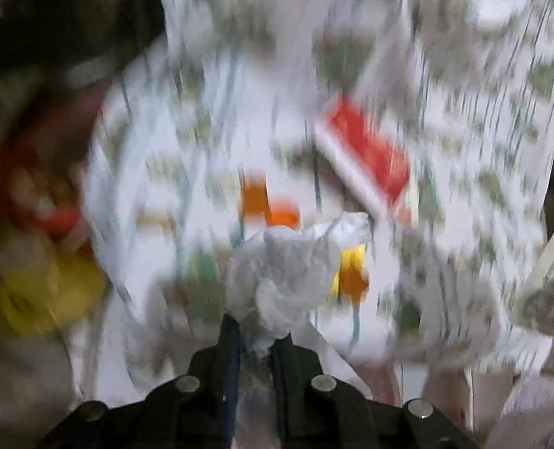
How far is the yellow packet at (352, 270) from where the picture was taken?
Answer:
approximately 27.8 cm
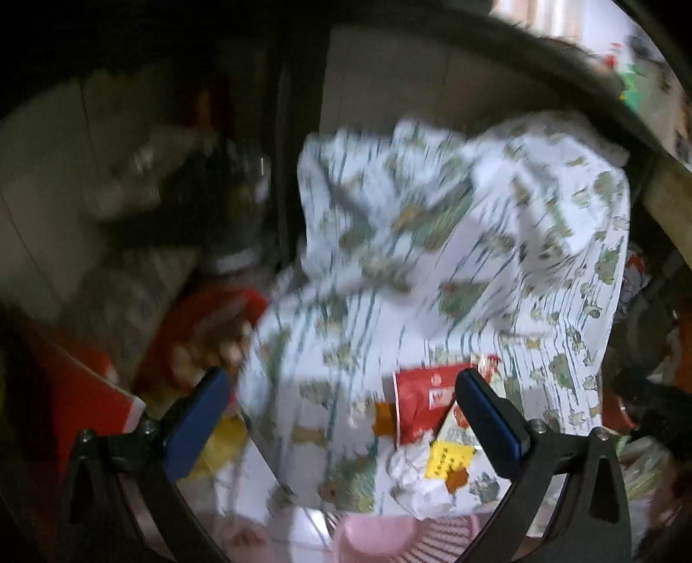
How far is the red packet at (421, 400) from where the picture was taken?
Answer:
approximately 26.6 cm
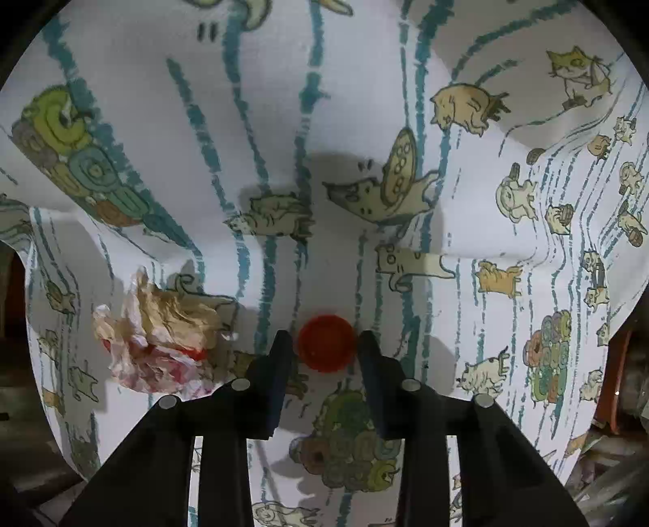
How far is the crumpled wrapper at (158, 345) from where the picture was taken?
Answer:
approximately 8.5 cm
